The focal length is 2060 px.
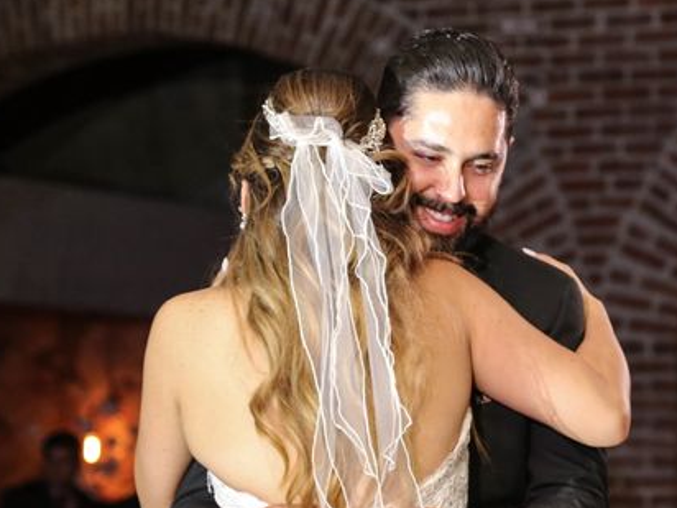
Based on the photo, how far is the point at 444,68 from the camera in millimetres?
3202

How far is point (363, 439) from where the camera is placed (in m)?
2.80

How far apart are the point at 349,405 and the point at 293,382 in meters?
0.08

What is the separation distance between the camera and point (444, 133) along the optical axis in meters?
3.16

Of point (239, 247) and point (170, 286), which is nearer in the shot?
point (239, 247)

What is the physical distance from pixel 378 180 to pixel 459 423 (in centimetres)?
37

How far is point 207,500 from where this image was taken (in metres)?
3.05

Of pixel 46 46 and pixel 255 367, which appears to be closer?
pixel 255 367

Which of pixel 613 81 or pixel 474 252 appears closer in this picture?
pixel 474 252

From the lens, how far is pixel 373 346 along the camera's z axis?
281 cm

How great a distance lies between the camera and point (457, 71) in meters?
3.20

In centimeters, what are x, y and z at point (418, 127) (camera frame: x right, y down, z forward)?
(12, -20, 318)

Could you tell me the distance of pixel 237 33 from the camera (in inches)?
326

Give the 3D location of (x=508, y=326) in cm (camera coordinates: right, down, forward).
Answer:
(24, 10, 295)

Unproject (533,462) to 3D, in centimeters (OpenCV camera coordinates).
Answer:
(30, 33, 321)

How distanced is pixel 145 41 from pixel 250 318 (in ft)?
20.0

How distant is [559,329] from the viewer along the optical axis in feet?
10.4

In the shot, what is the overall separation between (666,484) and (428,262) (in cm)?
490

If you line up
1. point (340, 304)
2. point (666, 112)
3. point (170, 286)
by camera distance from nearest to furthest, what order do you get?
point (340, 304)
point (666, 112)
point (170, 286)

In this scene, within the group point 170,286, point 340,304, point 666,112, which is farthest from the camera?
point 170,286

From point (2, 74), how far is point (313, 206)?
6.29 meters

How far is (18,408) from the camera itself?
1059 centimetres

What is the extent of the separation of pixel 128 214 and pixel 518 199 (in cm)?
304
